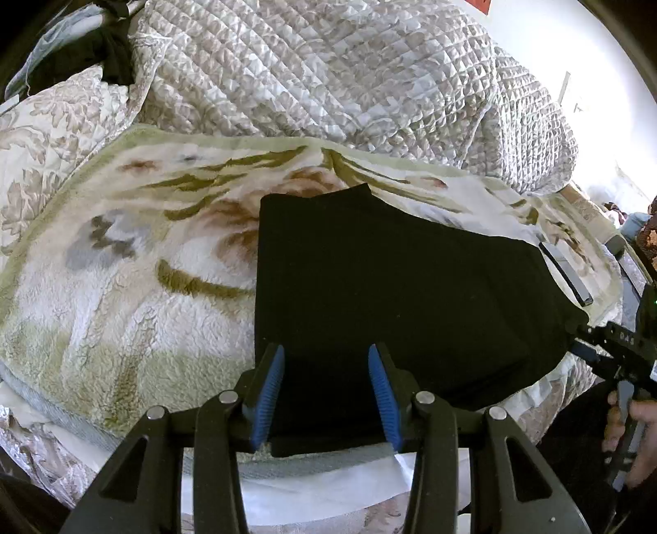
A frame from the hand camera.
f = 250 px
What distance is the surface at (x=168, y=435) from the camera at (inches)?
2
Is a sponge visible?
no
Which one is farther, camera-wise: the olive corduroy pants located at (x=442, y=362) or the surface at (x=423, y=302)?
not in view
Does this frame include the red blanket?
no
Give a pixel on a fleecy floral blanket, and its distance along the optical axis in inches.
(x=123, y=288), 5 inches
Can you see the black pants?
yes
